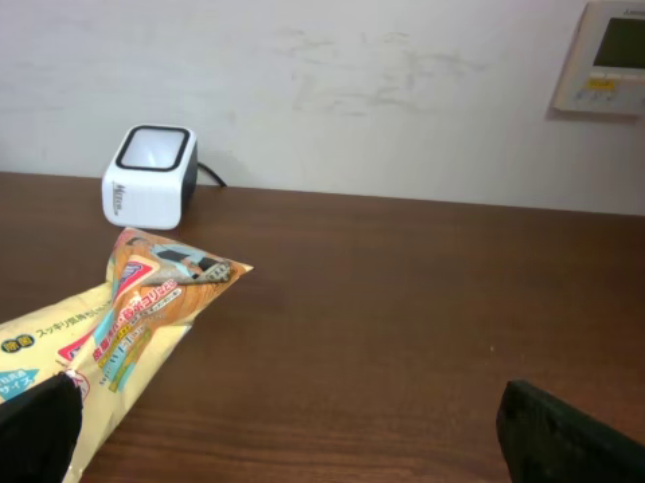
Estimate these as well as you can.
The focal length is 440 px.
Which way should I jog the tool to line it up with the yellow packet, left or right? left
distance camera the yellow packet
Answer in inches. 11
